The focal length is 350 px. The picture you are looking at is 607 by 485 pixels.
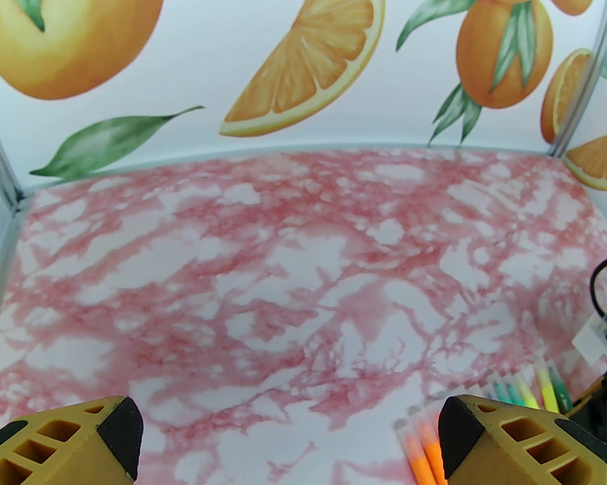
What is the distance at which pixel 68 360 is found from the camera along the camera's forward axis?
270mm

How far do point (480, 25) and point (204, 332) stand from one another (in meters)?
0.598

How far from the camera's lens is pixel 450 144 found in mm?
616

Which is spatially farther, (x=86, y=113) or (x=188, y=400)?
(x=86, y=113)

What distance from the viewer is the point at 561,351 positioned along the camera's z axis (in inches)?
13.02

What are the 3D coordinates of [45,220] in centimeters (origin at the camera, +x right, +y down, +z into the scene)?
(-35.8, -3.3, 37.9)

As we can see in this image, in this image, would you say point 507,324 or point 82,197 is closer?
point 507,324

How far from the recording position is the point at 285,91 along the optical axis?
469 millimetres

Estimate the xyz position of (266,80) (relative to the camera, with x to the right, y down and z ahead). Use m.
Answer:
(-0.050, -0.228, 0.446)

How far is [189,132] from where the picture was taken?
477 mm

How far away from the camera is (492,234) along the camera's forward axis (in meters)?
0.445

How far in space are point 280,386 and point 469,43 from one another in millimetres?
570

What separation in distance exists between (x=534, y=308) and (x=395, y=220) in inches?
8.97

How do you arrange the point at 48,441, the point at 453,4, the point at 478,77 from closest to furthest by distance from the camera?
1. the point at 48,441
2. the point at 453,4
3. the point at 478,77

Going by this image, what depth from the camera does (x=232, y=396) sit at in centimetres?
28.0

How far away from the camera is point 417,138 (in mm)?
588

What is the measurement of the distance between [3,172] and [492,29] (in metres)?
0.841

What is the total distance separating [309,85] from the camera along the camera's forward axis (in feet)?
1.538

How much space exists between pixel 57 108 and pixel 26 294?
0.265 meters

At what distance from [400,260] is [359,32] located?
0.318 metres

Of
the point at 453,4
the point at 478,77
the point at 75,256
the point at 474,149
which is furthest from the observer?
the point at 474,149

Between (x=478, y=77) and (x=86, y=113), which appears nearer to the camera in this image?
(x=86, y=113)

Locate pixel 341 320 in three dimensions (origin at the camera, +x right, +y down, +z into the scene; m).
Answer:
(0.038, 0.077, 0.340)
